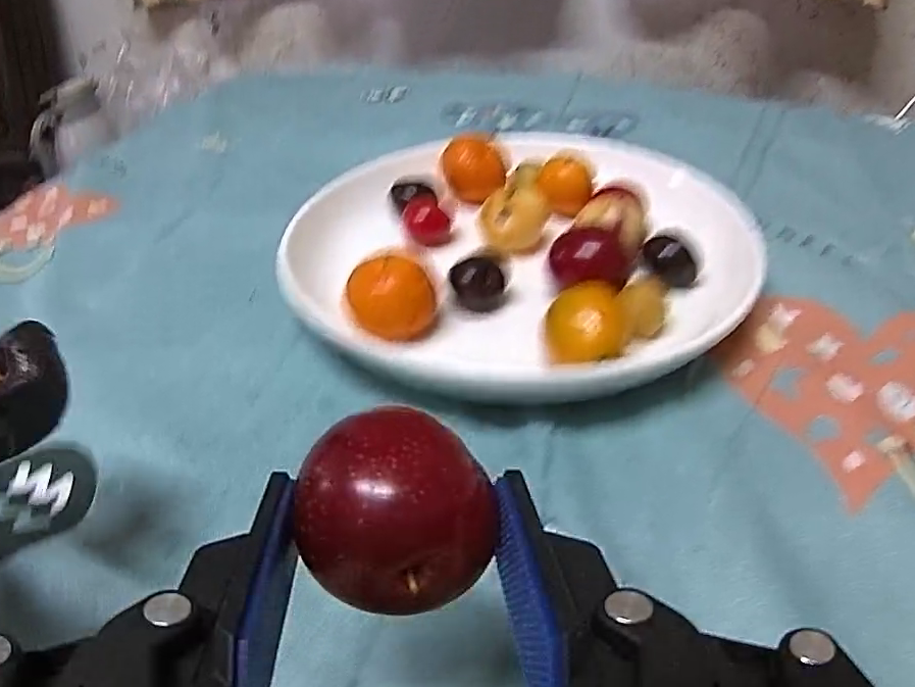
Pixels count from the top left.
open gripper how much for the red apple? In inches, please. I'd put it at 1.5 inches.
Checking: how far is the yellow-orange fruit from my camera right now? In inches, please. About 9.6 inches.
